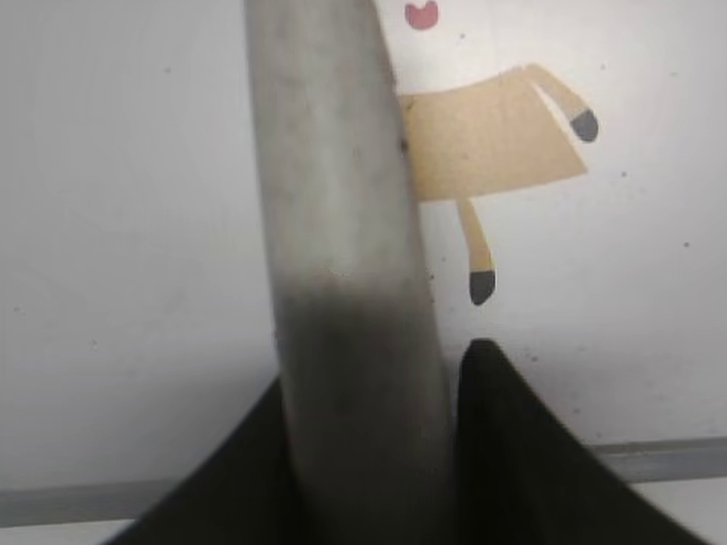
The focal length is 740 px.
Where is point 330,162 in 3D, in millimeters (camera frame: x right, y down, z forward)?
(-4, -13, 88)

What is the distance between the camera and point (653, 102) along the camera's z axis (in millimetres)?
147

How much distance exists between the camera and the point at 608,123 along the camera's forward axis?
5.83 inches

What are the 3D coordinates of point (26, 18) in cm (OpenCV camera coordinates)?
(-7.4, -5.6, 16.7)

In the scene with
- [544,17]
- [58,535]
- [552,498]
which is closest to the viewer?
[552,498]

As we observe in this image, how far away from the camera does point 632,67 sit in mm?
147

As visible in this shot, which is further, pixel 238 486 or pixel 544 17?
pixel 544 17

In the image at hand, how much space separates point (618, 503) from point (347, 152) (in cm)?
4.9

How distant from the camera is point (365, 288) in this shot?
0.282 feet

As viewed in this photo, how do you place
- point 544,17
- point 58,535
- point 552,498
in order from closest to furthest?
point 552,498, point 544,17, point 58,535

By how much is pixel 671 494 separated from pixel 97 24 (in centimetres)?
15.8

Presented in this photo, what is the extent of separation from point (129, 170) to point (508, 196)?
82mm

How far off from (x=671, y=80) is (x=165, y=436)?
129mm

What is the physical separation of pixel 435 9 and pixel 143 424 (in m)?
0.11

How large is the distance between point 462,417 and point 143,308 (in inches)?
3.27

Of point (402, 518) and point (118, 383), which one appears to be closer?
point (402, 518)

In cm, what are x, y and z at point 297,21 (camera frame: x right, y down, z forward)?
(-0.8, -3.1, 9.2)

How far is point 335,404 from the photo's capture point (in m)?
0.09

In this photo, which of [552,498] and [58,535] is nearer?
[552,498]

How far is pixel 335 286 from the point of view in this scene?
86 millimetres

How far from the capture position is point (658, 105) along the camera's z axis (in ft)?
0.48

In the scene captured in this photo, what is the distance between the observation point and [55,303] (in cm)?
16.8

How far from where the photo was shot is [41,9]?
16.6 centimetres
